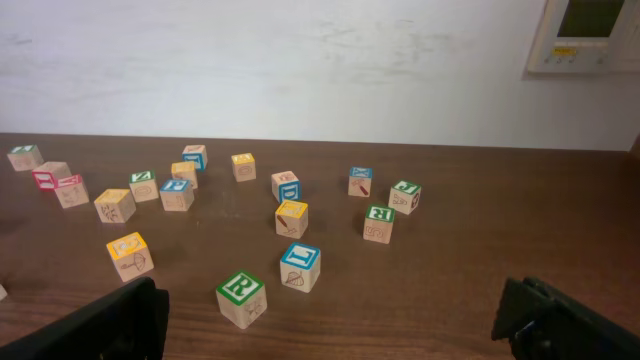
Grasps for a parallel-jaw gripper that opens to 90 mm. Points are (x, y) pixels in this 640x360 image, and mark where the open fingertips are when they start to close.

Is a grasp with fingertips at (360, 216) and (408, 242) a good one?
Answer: Yes

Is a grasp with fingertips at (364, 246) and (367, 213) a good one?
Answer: Yes

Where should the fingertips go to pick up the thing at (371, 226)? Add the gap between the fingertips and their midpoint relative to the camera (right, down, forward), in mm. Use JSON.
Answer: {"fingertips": [[356, 226], [400, 234]], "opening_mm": 52, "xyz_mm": [73, 61, 387]}

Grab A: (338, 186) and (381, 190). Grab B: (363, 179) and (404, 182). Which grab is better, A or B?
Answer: A

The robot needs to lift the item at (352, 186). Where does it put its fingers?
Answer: [[342, 184], [377, 188]]

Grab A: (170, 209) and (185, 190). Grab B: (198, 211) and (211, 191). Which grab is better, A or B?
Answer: A

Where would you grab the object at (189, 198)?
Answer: [[152, 199], [201, 204]]

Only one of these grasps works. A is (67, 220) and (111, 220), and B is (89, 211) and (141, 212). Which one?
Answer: B

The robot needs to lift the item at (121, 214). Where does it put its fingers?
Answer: [[93, 220], [138, 201]]

